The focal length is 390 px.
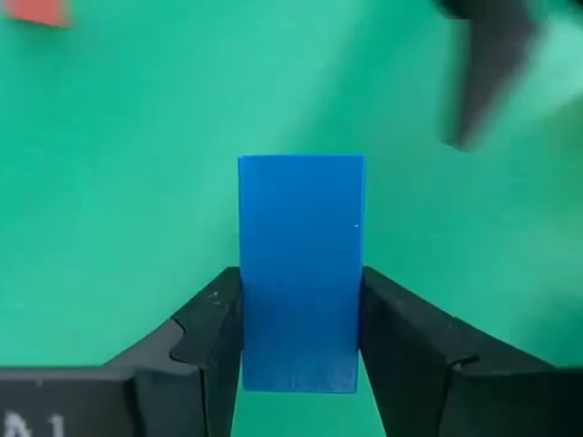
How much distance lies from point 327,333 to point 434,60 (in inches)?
12.14

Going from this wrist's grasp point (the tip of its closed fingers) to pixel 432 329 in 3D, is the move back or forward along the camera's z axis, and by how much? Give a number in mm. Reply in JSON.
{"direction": "back", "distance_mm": 39}

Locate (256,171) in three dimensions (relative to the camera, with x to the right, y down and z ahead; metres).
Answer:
(-0.009, -0.011, 0.096)

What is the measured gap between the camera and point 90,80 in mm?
223

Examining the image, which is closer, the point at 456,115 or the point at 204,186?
the point at 456,115

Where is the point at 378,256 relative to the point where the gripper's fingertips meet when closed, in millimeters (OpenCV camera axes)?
(51, 3, 133)

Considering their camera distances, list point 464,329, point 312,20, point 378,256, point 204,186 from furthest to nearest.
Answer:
point 312,20 → point 378,256 → point 204,186 → point 464,329

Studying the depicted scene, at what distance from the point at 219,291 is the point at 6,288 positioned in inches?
5.52

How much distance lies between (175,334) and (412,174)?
241mm

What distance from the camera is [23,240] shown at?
0.582 feet

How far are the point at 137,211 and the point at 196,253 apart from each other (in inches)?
1.49

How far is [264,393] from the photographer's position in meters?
0.189

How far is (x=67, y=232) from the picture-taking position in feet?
0.610

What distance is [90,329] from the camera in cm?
17.3

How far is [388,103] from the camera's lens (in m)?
0.299

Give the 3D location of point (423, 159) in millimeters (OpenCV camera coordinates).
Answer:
(93, -42, 288)

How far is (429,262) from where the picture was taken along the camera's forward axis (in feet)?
0.833

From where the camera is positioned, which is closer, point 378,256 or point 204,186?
point 204,186

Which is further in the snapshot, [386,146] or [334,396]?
[386,146]

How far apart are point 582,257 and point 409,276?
15.3 centimetres

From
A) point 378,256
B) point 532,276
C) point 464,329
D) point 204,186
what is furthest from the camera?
point 532,276

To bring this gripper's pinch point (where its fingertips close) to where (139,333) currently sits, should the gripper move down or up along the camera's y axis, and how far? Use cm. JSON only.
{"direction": "down", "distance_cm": 3.4}

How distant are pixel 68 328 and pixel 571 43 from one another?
1.704 feet

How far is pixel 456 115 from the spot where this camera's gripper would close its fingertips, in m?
0.115

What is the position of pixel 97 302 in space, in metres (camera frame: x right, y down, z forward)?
(-0.092, 0.040, 0.179)

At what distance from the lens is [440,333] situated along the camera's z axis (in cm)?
7.0

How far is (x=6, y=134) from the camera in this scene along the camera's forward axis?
0.194 m
